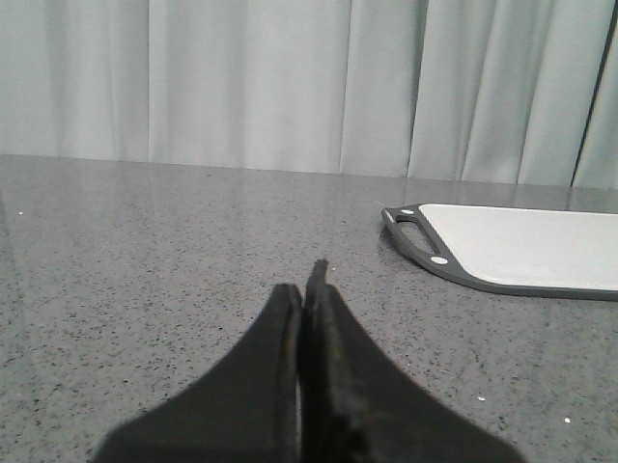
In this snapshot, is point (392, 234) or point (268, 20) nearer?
point (392, 234)

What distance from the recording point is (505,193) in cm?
73.1

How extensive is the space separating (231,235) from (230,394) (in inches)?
16.75

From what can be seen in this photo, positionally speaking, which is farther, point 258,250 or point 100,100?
point 100,100

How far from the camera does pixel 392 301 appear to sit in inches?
14.54

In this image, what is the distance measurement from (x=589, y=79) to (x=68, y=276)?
2.539 feet

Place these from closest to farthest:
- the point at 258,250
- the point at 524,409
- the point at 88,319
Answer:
the point at 524,409 < the point at 88,319 < the point at 258,250

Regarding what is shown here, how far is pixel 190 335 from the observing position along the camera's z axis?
311 mm

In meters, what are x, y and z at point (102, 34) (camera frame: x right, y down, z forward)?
(-0.313, -0.266, 0.721)

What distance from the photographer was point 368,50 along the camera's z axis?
725 mm

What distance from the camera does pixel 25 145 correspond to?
0.779 meters

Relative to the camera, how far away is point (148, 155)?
2.571ft

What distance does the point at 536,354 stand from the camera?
311 mm

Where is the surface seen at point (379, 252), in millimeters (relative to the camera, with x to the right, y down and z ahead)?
(68, 42, 467)

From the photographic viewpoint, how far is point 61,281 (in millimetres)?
373

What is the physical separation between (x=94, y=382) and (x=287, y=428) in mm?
236

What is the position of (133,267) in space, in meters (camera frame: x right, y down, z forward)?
(-0.149, 0.049, 0.403)

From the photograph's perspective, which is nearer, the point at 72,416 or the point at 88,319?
the point at 72,416

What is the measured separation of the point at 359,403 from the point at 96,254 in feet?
1.341

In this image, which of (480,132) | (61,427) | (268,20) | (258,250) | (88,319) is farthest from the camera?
(480,132)

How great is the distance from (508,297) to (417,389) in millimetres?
348

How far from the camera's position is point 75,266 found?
1.309ft

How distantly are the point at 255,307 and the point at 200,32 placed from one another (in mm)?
520
